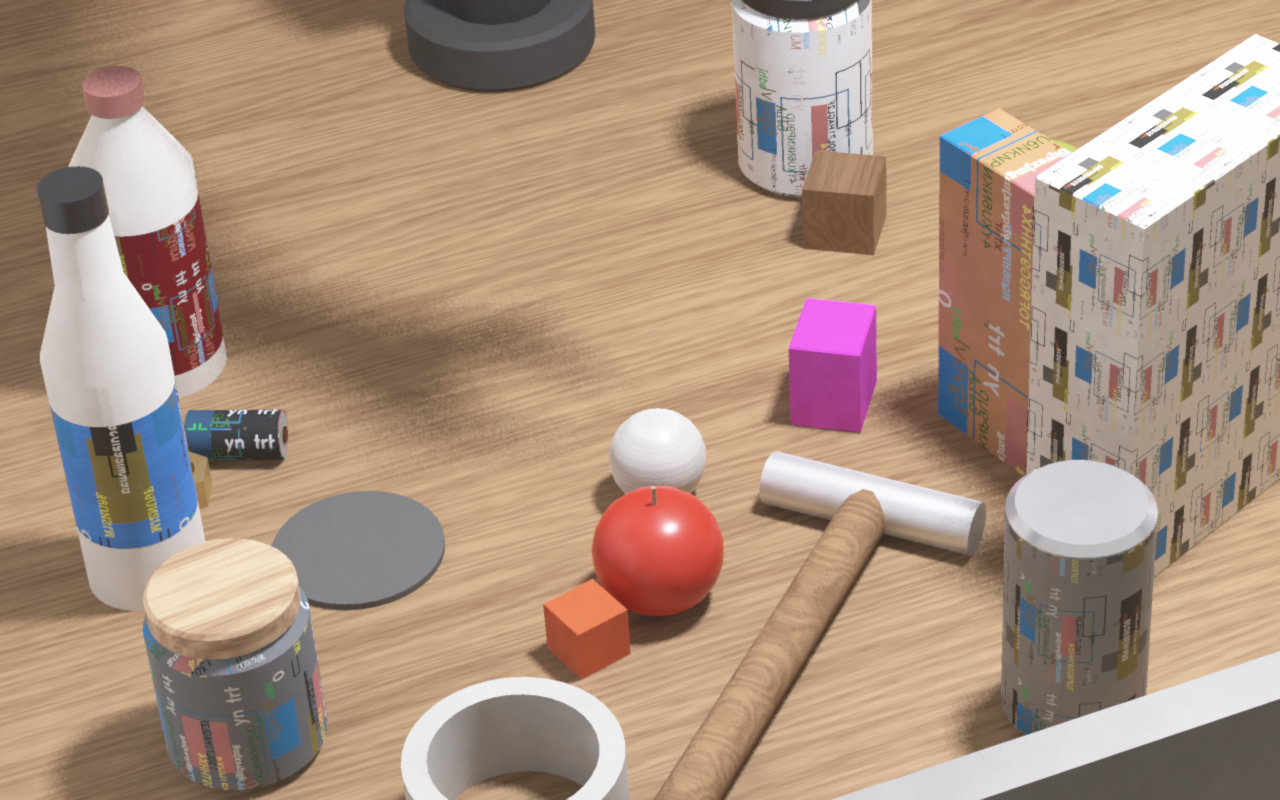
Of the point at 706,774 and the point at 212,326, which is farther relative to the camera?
the point at 212,326

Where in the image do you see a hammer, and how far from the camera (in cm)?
(812, 598), 142.8 cm

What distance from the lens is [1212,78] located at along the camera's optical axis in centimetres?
141.1

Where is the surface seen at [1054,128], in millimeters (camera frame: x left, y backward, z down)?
(-244, -1783, -160)

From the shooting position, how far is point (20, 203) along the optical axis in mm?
1781

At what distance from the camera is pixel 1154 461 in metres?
1.41

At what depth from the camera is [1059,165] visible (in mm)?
1360

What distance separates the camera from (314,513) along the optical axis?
1.53 meters

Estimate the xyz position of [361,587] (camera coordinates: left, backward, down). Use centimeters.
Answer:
(13.7, -148.4, 9.2)

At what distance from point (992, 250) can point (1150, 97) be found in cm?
37.5

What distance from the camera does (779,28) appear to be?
1.67 metres

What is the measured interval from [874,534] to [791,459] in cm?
6.3

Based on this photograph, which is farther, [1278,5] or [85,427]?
[1278,5]

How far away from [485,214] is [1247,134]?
521 mm

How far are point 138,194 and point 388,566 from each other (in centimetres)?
23.4

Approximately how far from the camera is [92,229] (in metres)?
1.37

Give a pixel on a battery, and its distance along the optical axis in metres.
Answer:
(237, 434), 1.559 metres

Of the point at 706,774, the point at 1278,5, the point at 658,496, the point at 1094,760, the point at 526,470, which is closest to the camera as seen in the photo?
the point at 1094,760

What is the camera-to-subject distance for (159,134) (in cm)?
155.3
